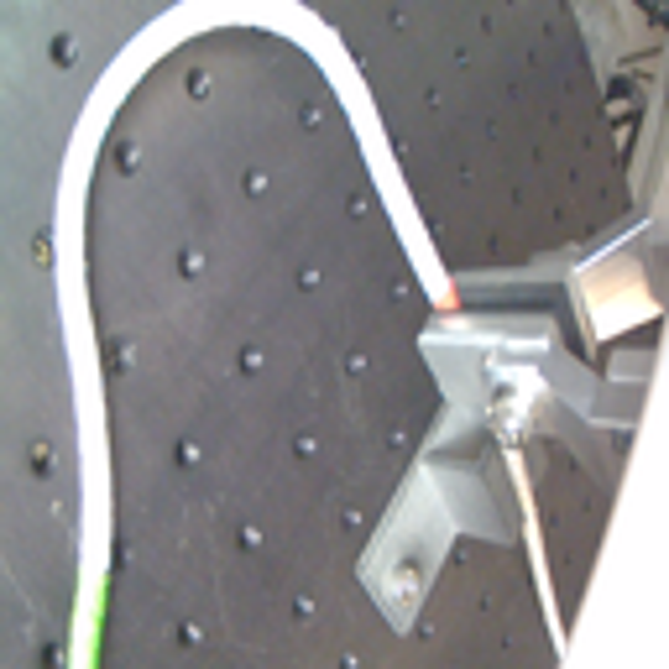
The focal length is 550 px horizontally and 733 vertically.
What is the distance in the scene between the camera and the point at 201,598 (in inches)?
5.08

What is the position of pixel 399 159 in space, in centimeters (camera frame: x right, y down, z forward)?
(2.3, -4.2, 17.3)

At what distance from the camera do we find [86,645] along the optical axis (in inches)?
4.21

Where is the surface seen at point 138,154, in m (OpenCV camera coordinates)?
(-0.045, -0.032, 0.121)

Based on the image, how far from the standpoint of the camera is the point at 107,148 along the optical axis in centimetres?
11.6

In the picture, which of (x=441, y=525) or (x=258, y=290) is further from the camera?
(x=441, y=525)

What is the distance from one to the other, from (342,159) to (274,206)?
2.7 cm

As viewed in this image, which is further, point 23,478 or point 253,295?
point 253,295

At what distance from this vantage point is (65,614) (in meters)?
0.11

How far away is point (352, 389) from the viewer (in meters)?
0.16

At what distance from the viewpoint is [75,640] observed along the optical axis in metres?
0.11

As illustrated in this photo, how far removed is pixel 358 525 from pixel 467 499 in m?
0.04

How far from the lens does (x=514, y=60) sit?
217 mm

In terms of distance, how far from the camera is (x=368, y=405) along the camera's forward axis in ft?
0.54

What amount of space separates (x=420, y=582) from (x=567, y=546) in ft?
0.36

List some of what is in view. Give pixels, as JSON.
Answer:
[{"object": "cable", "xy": [148, 49]}]

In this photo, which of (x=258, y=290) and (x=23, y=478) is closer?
(x=23, y=478)

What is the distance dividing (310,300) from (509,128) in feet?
0.38
